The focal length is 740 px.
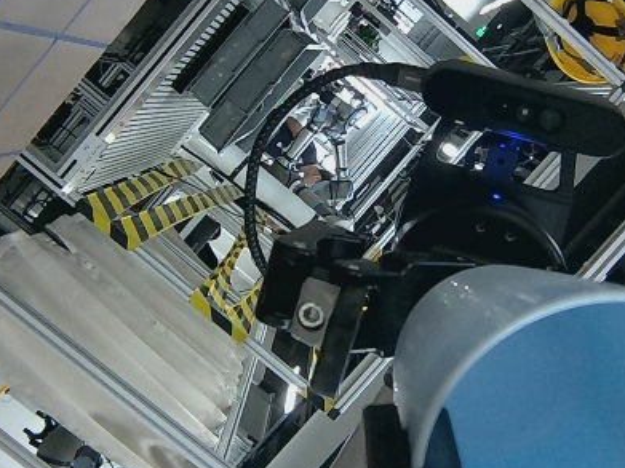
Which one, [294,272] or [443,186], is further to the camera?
[443,186]

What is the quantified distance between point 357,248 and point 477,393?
83mm

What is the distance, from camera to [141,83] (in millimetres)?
1805

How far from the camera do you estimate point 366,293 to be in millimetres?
229

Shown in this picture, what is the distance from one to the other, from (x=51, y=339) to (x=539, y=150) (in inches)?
50.17

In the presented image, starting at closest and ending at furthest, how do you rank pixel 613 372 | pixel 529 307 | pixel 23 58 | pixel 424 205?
1. pixel 529 307
2. pixel 613 372
3. pixel 424 205
4. pixel 23 58

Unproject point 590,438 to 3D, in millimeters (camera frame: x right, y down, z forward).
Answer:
(75, 55, 200)

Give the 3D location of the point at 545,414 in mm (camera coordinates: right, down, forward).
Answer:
(65, 50, 207)

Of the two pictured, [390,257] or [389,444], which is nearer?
[389,444]

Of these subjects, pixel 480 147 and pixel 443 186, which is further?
pixel 480 147

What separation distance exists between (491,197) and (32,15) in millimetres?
796

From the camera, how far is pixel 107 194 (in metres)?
2.191

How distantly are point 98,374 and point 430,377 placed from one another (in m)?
1.402

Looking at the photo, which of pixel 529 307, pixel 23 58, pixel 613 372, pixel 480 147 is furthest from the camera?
pixel 23 58

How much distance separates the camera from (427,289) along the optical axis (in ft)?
0.802

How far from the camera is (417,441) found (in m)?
0.140

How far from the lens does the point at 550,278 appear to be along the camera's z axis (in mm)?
160

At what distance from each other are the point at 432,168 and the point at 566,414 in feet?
0.540

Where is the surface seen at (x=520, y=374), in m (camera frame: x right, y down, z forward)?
(0.058, 0.039, 0.208)

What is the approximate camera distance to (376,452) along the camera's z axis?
0.453ft

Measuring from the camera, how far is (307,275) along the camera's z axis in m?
0.234

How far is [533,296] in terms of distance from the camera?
146 millimetres

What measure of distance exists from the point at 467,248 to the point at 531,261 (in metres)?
0.025
